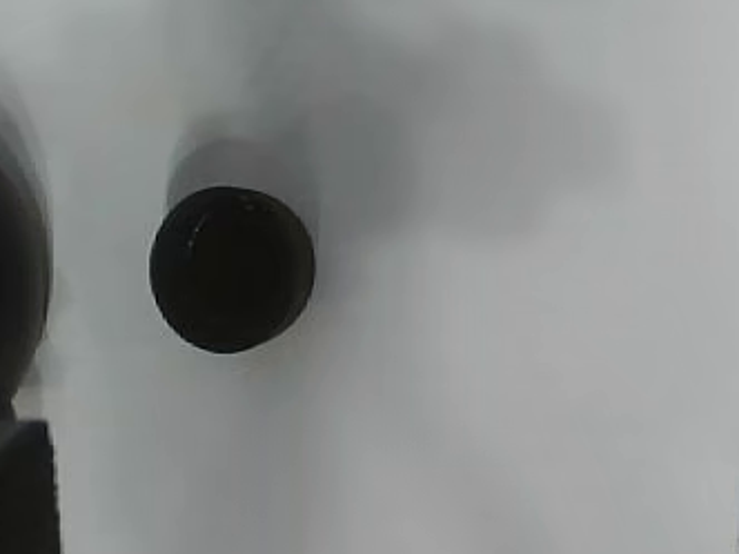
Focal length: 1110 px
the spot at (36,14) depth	37 centimeters.
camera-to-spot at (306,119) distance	35 centimeters.
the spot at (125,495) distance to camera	37 centimeters.
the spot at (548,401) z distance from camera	33 centimeters.
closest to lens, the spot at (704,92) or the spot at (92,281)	The spot at (704,92).
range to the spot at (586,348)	33 centimeters.
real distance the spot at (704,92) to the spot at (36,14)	22 centimeters.
